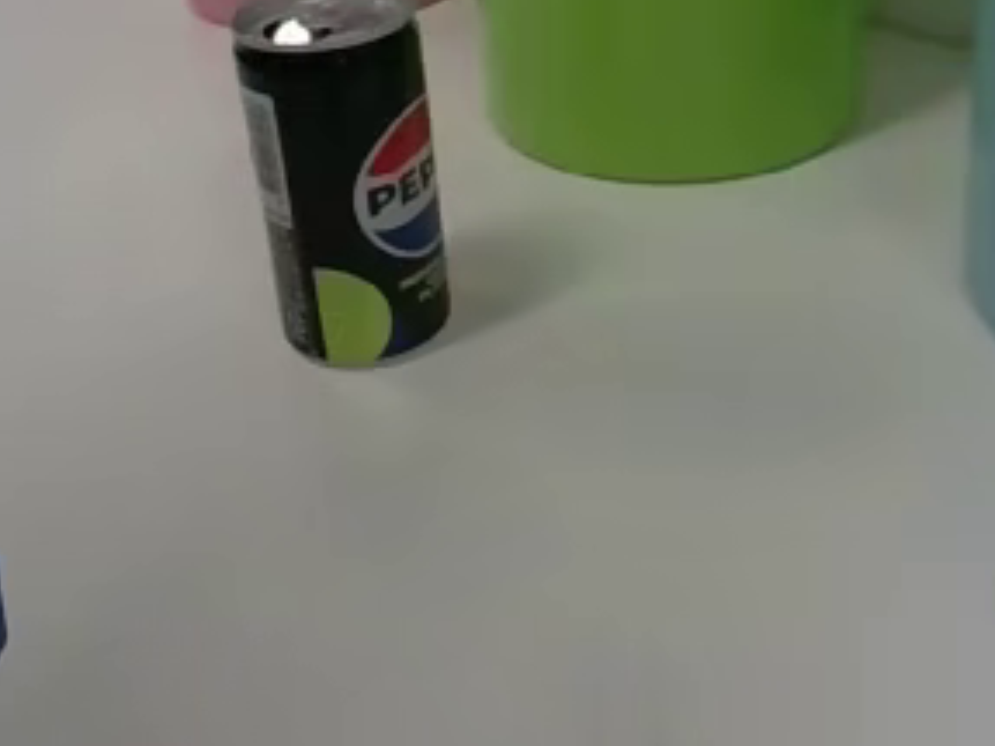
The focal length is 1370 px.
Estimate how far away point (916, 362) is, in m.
0.385
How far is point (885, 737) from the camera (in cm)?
27.3
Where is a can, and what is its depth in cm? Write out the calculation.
Position in the image: (338, 98)
Edge pixels: (257, 186), (435, 160)
Size in the image = sqrt((435 - 257)**2 + (186 - 160)**2) = 180 px
Physical size ~ 5.1 cm
Distance from the camera = focal length * physical size / size in the image = 1370 * 5.1 / 180 = 38.8 cm
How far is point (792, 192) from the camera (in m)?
0.480
